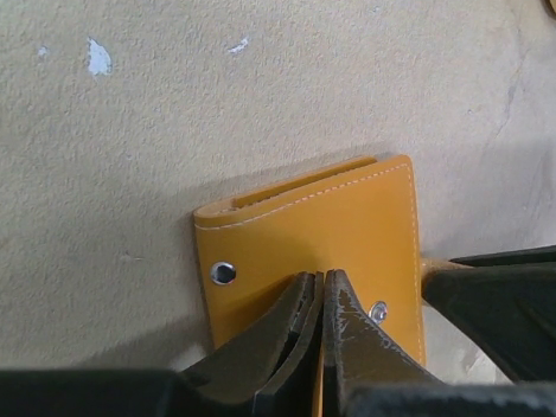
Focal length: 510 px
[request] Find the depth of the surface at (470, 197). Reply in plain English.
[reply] The surface at (470, 197) appears at a camera distance of 22.0 centimeters.
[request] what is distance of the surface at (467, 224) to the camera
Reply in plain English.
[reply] In this image, the depth of the surface at (467, 224) is roughly 22.3 centimeters.
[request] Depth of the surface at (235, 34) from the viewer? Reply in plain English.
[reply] The z-distance from the camera to the surface at (235, 34) is 13.5 centimeters.
